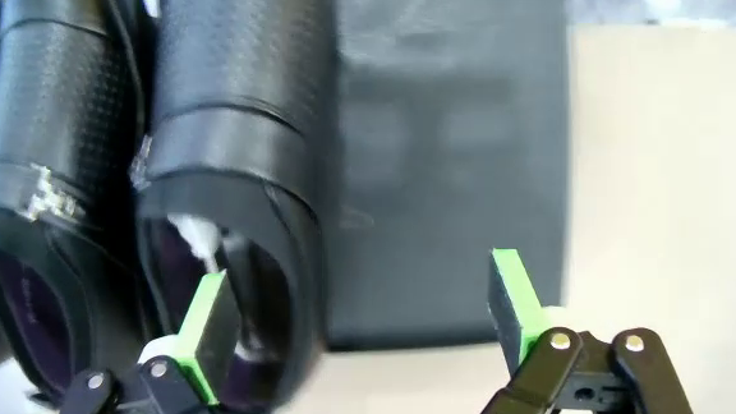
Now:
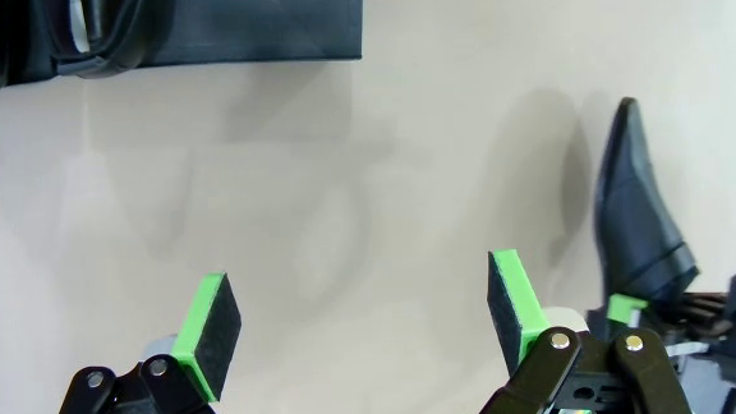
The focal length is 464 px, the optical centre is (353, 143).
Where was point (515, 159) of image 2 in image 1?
[709, 372]
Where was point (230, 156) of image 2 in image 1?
[410, 407]
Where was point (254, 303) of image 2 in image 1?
out of view
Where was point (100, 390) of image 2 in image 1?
on the gripper
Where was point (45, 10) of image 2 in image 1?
hidden
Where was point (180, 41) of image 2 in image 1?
[355, 329]
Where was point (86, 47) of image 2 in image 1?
[244, 359]
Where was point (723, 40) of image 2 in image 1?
out of view
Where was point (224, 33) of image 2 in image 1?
[406, 322]
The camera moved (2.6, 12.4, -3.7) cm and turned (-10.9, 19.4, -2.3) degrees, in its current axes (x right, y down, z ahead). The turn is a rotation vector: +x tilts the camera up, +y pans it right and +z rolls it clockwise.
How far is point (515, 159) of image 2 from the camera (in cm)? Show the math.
Match in image 1: (709, 372)
Lens distortion: too large to triangulate
Estimated depth ≈ 42.0 cm
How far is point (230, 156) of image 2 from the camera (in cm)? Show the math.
Match in image 1: (410, 407)
Lens distortion: too large to triangulate
Estimated depth ≈ 37.0 cm
